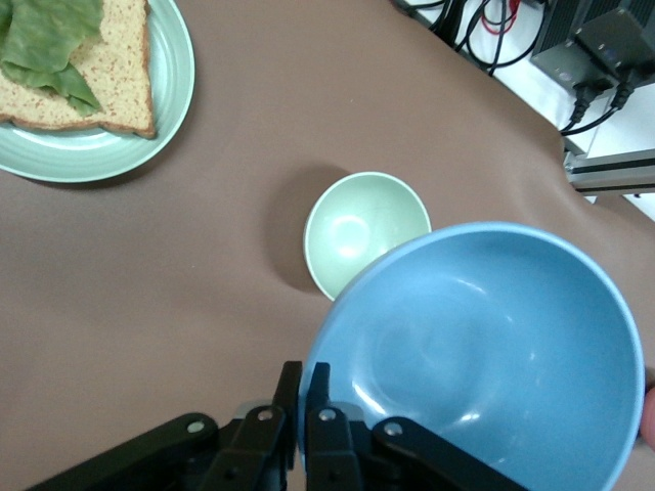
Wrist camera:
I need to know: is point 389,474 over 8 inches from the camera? No.
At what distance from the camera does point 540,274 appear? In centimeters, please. 16.2 centimeters.
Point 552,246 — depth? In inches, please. 5.6 inches.
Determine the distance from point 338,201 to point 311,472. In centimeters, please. 32.5 centimeters.
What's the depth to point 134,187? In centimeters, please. 35.3 centimeters.
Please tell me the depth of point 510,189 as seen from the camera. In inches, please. 20.1 inches.
